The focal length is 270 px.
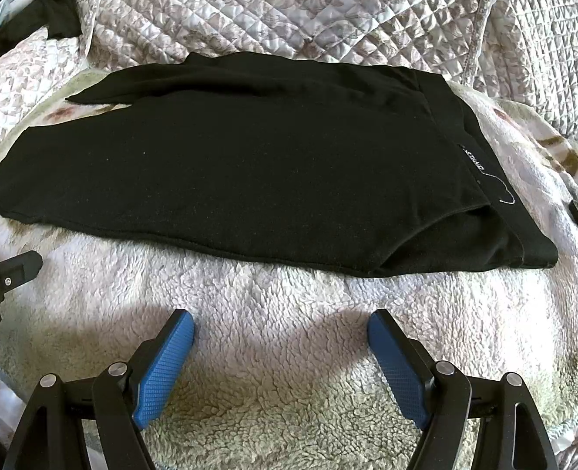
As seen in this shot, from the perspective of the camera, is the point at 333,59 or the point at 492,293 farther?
the point at 333,59

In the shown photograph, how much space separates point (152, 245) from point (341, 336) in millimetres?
107

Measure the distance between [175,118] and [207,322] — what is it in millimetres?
189

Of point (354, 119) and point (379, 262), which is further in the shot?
point (354, 119)

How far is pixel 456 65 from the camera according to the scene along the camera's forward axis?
34.8cm

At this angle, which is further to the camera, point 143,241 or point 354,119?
point 354,119

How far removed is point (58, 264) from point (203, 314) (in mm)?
105

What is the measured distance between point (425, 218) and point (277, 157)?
3.87 inches

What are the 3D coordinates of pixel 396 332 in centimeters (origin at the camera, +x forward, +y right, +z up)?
(8.8, 3.9, -3.5)

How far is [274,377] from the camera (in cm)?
9.4

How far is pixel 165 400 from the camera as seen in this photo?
7.1 centimetres

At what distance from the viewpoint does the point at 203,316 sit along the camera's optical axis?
0.361 feet

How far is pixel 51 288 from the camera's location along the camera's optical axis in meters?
0.109

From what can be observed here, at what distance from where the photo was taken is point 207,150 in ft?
0.583

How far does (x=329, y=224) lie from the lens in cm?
13.3

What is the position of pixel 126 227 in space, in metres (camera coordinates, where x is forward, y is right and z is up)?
(0.134, -0.093, 0.005)

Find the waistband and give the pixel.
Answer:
(475, 163)

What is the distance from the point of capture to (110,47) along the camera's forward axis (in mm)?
355
